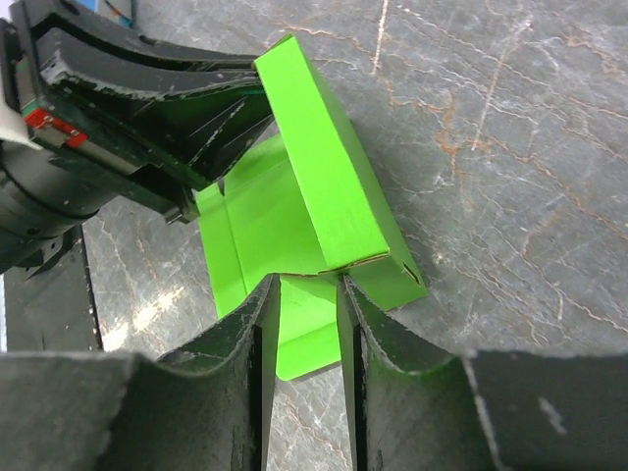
Q: I'm trying to figure out if the point at (36, 296) or the point at (293, 113) is closer to the camera. Which? Tell me briefly.
A: Closer: the point at (293, 113)
Q: Length of the straight line joining the point at (293, 113) and the point at (209, 308)? Answer in a sentence.
A: I get 157 mm.
Q: The point at (72, 40) is how far from the camera? Answer in a sentence.
A: The depth is 141 mm.
Q: What's the camera depth reading for the point at (209, 308)? Answer in a sentence.
A: The point at (209, 308) sits about 267 mm away.
Q: camera distance: the point at (541, 172) less than the point at (32, 51)?
A: no
Q: Please give distance of the point at (429, 241) from the point at (541, 172). Answer in a sentence.
A: I get 65 mm.
Q: distance from camera to the point at (429, 241)? Answer in a sentence.
A: I'd estimate 209 mm.
